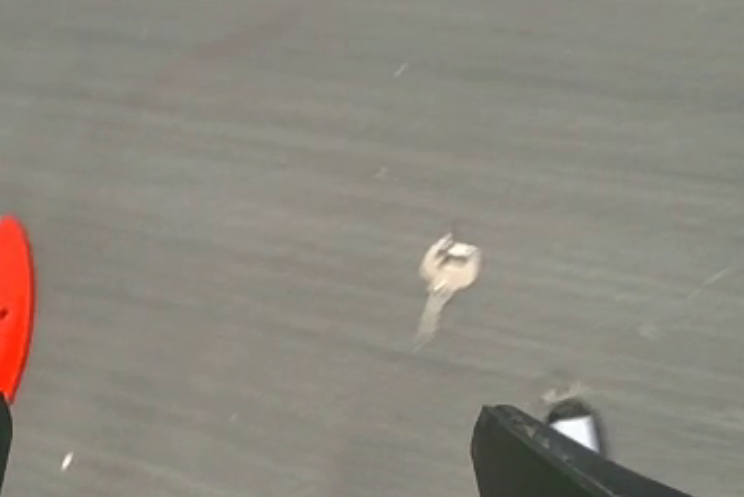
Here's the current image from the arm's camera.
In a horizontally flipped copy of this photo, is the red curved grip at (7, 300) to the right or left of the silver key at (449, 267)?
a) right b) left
a
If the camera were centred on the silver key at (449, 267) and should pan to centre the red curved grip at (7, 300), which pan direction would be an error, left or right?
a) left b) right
b
